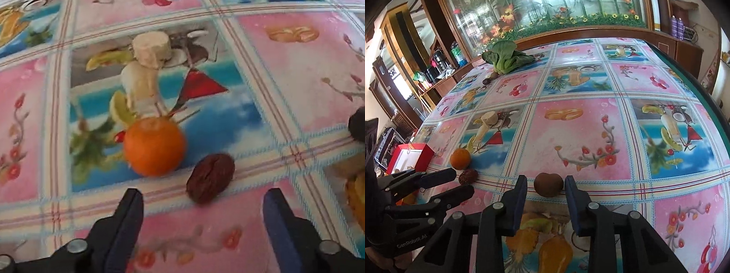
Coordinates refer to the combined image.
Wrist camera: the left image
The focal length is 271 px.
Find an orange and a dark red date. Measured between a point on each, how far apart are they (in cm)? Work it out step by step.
Orange: pixel (154, 146), depth ≈ 12.6 cm
Dark red date: pixel (210, 177), depth ≈ 12.8 cm
Offset in the image plane ≈ 3.0 cm
Depth offset = 12.8 − 12.6 = 0.2 cm
Distance = √(offset in the image plane² + depth offset²) = √(3.0² + 0.2²) = 3.0 cm
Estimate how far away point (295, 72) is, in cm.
18.7
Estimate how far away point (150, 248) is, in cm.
12.0
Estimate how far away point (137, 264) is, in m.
0.12
